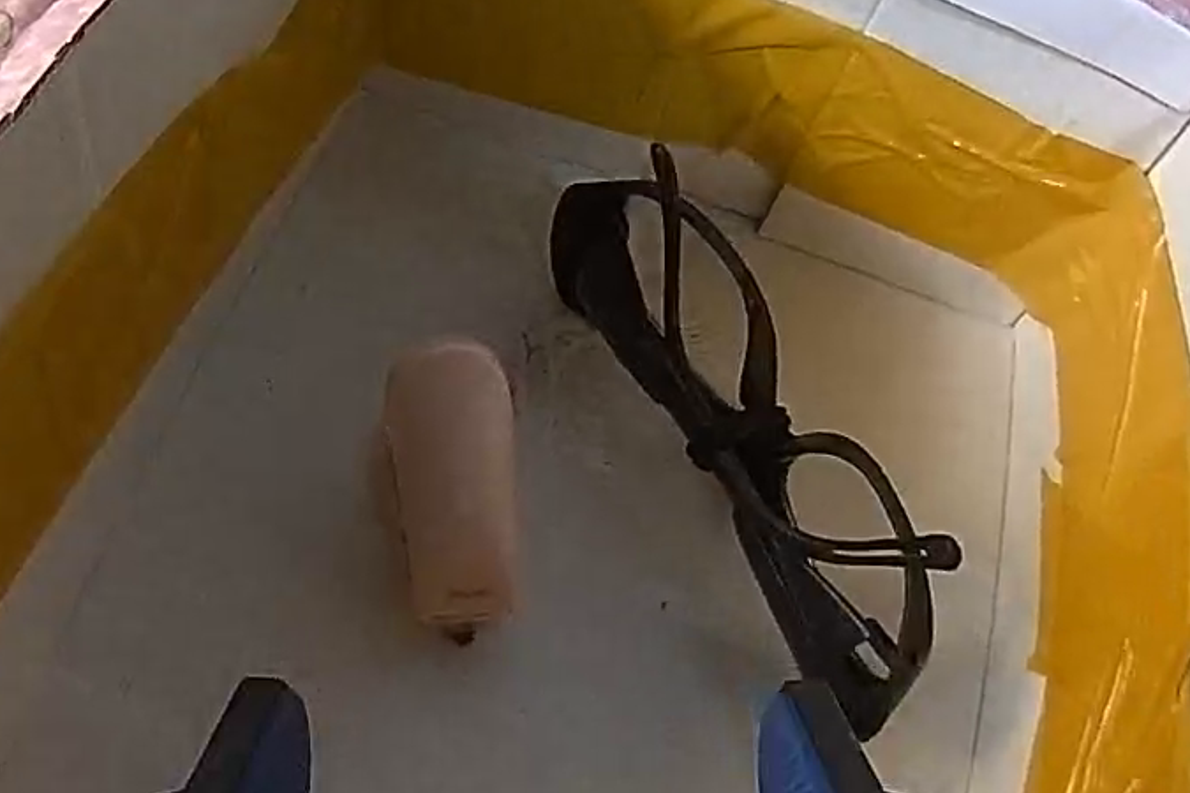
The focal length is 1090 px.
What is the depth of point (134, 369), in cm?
22.2
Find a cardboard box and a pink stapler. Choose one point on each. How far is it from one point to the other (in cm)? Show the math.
Cardboard box: pixel (991, 6), depth: about 22.5 cm
Pink stapler: pixel (448, 490), depth: about 22.3 cm
Gap across the image: about 16.8 cm
Depth gap = 22.5 - 22.3 = 0.2 cm
Straight-line distance = sqrt(gap across the image^2 + depth gap^2) = sqrt(16.8^2 + 0.2^2) = 16.8 cm
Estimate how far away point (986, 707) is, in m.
0.253
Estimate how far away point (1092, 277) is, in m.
0.267
